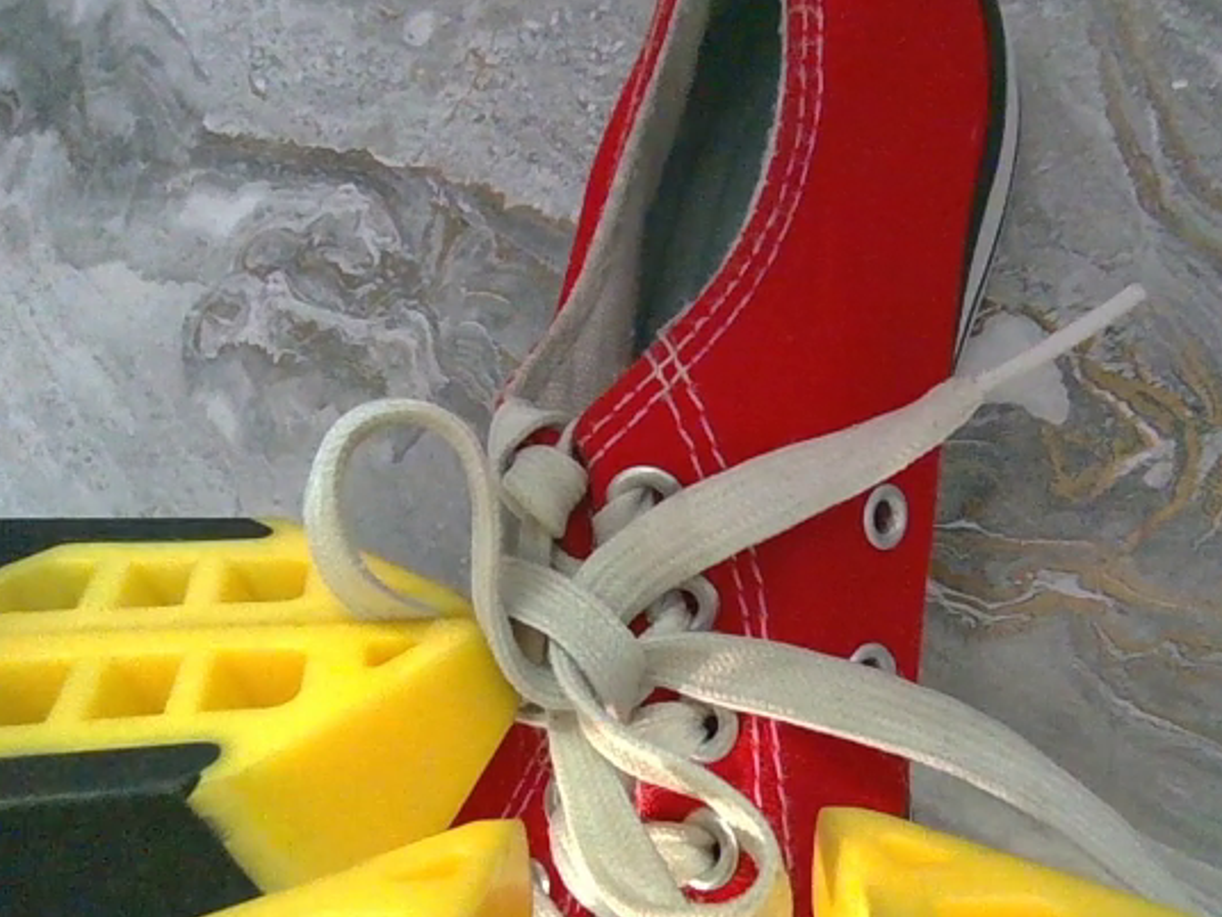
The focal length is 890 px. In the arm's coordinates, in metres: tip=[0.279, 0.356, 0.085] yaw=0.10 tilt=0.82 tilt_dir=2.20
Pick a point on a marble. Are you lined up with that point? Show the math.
Marble: pixel (240, 206)
Going straight down, the gripper lands at: (738, 842)
Offset right in the image: about -0.165 m
Offset up in the image: about 0.164 m
Image right, in the arm's axes = (cos(yaw), sin(yaw)) = (cos(0.10), sin(0.10)) = (0.995, 0.100)
Image up, in the arm's axes = (-sin(yaw), cos(yaw)) = (-0.100, 0.995)
Move = offset right * image right + offset up * image up = -0.165 * (0.995, 0.100) + 0.164 * (-0.100, 0.995) = (-0.181, 0.147) m
New position = tip + move = (0.279, 0.356) + (-0.181, 0.147) = (0.098, 0.503) m
Length of the move = sqrt((-0.181)^2 + 0.147^2) = 0.233 m
Lined up (within 0.02 m)? 0.233 >= 0.02, so no
